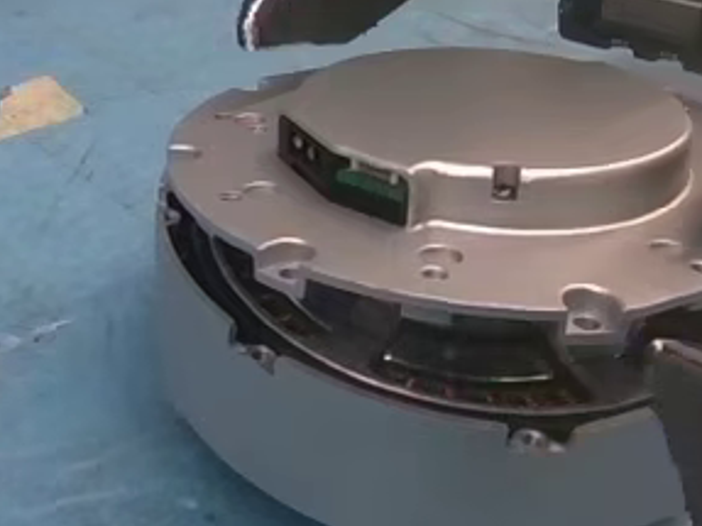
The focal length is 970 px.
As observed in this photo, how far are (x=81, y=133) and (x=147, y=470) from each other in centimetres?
11.3

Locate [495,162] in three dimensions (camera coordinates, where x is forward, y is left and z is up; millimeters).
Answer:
(122, -17, 12)

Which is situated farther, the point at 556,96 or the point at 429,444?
the point at 556,96

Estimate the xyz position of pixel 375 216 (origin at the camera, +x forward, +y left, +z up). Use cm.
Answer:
(12.5, -0.3, 0.6)

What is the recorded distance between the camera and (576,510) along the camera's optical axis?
0.414ft

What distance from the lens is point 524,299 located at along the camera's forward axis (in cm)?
11.7

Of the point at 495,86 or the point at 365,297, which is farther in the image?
the point at 495,86

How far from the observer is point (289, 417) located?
4.87 inches

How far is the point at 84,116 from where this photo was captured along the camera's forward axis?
9.40 inches

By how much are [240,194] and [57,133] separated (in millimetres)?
110

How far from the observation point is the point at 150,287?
184mm

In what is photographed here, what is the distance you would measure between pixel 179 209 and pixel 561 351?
5.7cm

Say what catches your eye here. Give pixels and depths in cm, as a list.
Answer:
- round grey metal lid [483, 167]: 12.1 cm
- squat silver-grey motor housing [409, 436]: 11.9 cm

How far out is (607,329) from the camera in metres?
0.12

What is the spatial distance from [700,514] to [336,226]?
57mm

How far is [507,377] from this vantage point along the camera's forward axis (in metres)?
0.12

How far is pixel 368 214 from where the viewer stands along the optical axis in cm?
12.6

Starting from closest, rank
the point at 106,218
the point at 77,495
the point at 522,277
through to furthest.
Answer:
1. the point at 522,277
2. the point at 77,495
3. the point at 106,218
